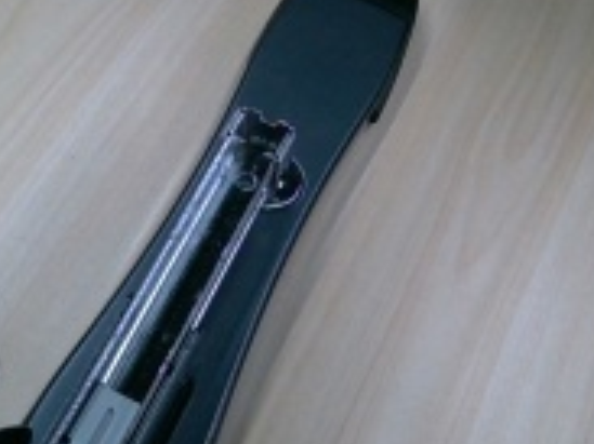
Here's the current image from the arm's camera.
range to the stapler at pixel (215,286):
18.7 centimetres
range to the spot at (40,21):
26.4 centimetres
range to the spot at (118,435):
16.7 centimetres
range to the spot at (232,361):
20.3 centimetres
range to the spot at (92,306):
22.0 centimetres
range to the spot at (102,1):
27.1 centimetres
